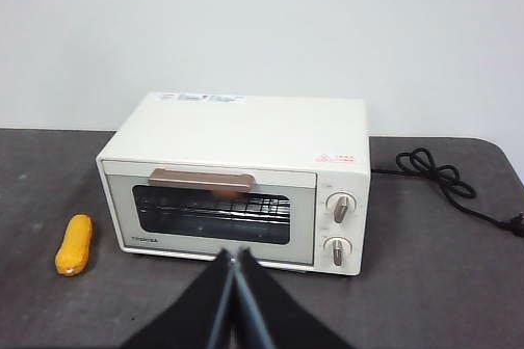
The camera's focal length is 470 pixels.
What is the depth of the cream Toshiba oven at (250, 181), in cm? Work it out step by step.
Real size ≈ 35.2 cm
Edge pixels: (100, 173), (368, 188)
Apparent size = √((368 - 100)² + (188 - 173)²) = 268 px
Distance from the camera = focal length · real size / apparent size = 470 · 35.2 / 268 = 61.7 cm
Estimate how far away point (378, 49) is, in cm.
92.3
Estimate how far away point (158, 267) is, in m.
0.72
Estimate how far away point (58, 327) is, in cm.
63.5
